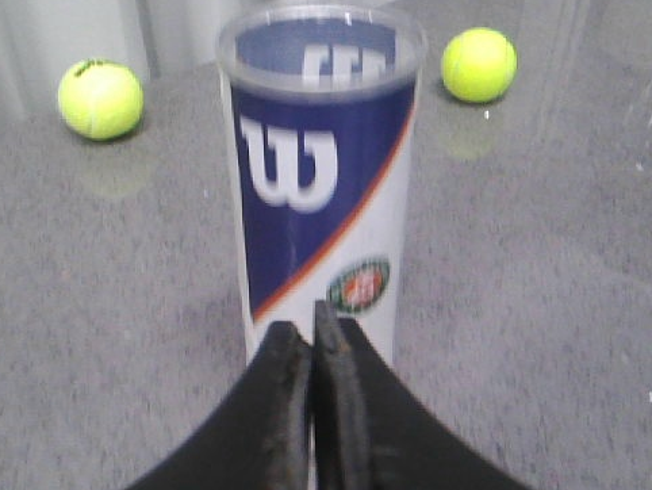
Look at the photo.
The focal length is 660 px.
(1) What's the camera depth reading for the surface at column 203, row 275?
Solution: 17.1 inches.
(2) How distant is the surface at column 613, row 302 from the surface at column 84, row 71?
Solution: 16.6 inches.
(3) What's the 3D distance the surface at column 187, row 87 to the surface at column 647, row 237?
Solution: 16.3 inches.
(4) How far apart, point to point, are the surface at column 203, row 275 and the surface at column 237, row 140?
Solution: 8.7 inches.
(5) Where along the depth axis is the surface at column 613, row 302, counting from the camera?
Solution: 16.2 inches.
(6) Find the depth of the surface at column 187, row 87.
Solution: 24.6 inches.
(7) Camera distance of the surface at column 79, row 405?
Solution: 14.5 inches.
